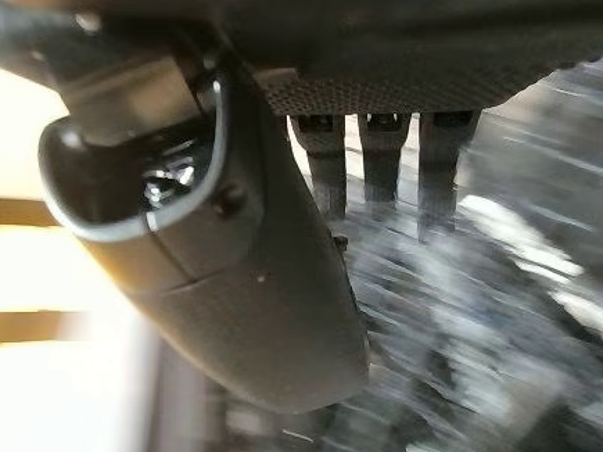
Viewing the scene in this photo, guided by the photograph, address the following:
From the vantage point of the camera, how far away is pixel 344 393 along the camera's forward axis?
9.9 centimetres

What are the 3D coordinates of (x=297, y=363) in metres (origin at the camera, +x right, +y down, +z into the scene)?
(-0.001, 0.028, 0.081)

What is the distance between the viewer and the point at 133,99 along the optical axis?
0.180 ft

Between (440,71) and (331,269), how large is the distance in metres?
0.038

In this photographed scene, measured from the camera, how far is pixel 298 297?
0.072 metres

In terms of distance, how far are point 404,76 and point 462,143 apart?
0.207 feet

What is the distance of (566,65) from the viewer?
0.061m

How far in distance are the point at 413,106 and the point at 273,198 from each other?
3.0 cm

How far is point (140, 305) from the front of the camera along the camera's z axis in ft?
0.217

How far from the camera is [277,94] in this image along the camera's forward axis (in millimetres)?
70

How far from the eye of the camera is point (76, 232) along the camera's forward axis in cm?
5.7

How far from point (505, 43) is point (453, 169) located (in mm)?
79

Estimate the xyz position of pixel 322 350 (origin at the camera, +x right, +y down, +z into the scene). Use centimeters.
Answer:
(0.4, 2.6, 8.4)

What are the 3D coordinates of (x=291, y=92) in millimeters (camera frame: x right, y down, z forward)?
(-1, -21, 69)

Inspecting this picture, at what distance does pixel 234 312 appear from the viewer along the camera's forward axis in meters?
0.067

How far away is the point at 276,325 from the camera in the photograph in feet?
0.235

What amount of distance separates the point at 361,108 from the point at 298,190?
19mm
